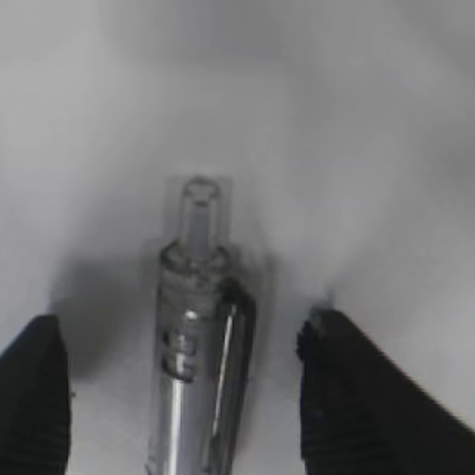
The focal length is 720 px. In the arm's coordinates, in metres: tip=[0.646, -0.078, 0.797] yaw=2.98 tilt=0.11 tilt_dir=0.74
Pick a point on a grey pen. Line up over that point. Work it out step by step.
Grey pen: at (193, 366)
Spot straight below the gripper: (180, 334)
Error right in the picture ≈ 0.002 m
Error up in the picture ≈ 0.001 m
Picture right, in the arm's axes = (cos(yaw), sin(yaw)) = (cos(2.98), sin(2.98)) = (-0.987, 0.161)
Picture up, in the arm's axes = (-sin(yaw), cos(yaw)) = (-0.161, -0.987)
Move = error right · picture right + error up · picture up = 0.002 · (-0.987, 0.161) + 0.001 · (-0.161, -0.987) = (-0.002, -0.001) m
Goal = tip + move = (0.646, -0.078) + (-0.002, -0.001) = (0.644, -0.079) m
Length of the move = √((-0.002)² + (-0.001)²) = 0.002 m
Lined up already (within 0.02 m)? 0.002 < 0.02, so yes
